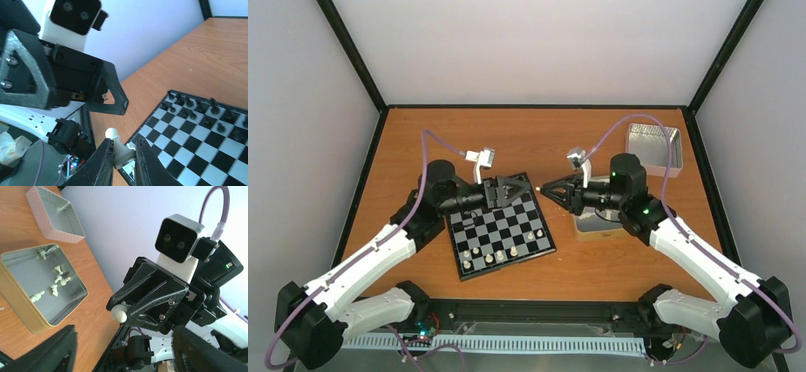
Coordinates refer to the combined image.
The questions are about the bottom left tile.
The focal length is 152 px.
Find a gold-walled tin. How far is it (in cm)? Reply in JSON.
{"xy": [19, 306], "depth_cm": 30.9}
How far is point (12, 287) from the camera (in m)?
0.294
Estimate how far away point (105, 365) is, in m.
0.464
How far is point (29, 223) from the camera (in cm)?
45.5
